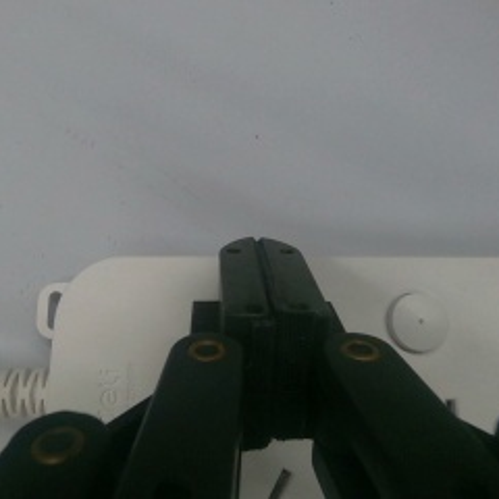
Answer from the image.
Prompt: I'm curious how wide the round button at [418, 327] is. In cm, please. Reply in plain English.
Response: The span of the round button at [418, 327] from edge to edge is 1.5 centimeters.

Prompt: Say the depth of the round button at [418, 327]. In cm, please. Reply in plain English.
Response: The distance between the camera and the round button at [418, 327] comes out to 11.2 centimeters.

